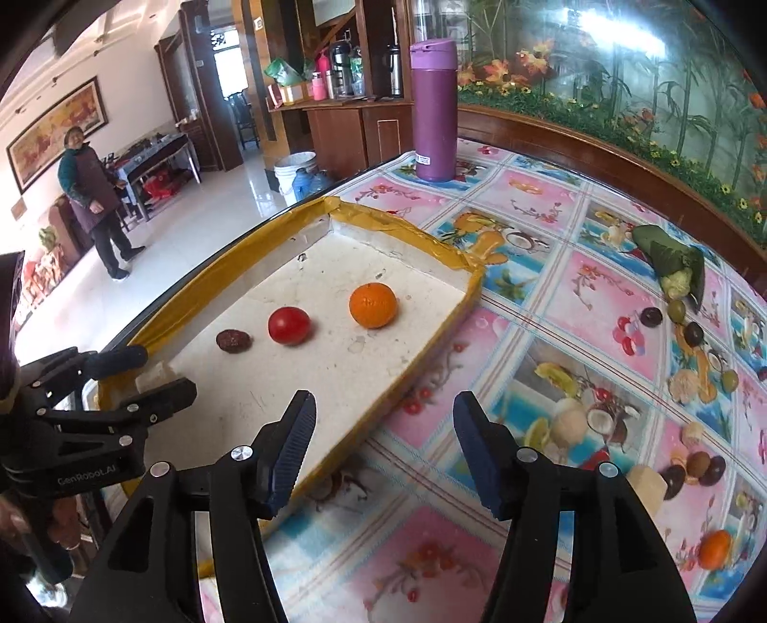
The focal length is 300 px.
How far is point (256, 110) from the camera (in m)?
1.66
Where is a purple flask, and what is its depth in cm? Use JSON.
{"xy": [443, 91], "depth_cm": 29.7}
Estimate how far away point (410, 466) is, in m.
0.16
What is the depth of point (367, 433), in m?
0.16
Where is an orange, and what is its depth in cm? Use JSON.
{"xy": [374, 301], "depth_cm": 21.2}
